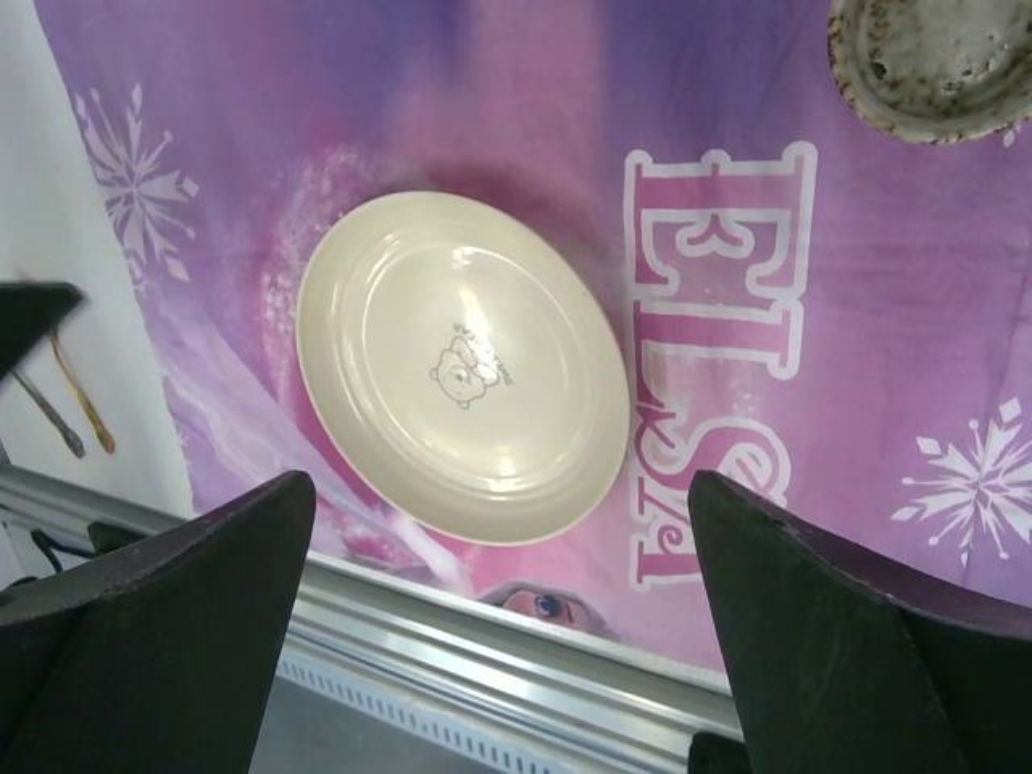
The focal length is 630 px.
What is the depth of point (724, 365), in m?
0.282
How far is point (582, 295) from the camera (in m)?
0.280
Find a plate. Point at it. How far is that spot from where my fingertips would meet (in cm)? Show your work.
Where the fingertips would meet: at (500, 478), depth ≈ 14.9 cm
Plate: at (463, 368), depth ≈ 34.7 cm
Ahead = object depth - fingertip depth = 34.7 - 14.9 = 19.8 cm
Right of the fingertips ≈ -2.5 cm
Down from the fingertips ≈ -3.3 cm
Distance = √(ahead² + right² + down²) = √(19.8² + (-2.5)² + (-3.3)²) = 20.2 cm
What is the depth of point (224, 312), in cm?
42.2
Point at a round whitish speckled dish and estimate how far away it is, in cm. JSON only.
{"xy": [932, 62], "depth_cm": 21.0}
